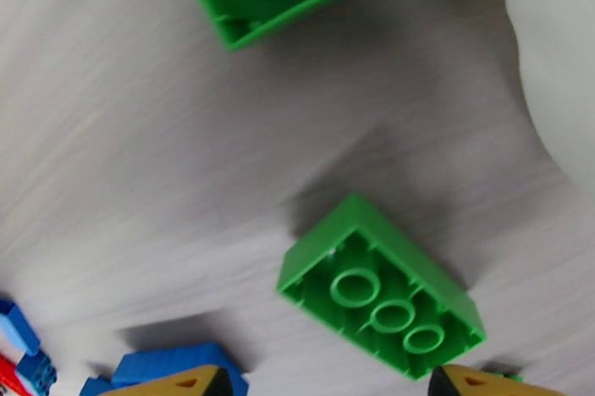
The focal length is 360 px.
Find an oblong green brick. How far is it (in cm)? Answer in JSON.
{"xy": [382, 299], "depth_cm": 9.6}
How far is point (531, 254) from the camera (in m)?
0.112
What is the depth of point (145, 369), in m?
0.131
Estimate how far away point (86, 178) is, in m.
0.104
